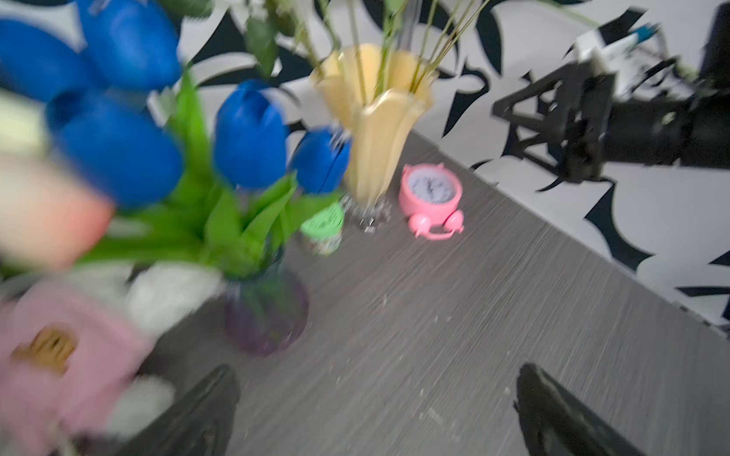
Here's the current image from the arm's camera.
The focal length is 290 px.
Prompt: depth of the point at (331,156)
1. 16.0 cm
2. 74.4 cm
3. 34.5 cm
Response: 1. 16.0 cm

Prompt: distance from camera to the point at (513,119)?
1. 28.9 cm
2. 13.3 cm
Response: 1. 28.9 cm

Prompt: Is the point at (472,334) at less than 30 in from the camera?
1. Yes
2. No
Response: 1. Yes

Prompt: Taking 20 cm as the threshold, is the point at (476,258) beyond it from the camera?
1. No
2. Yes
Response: 2. Yes

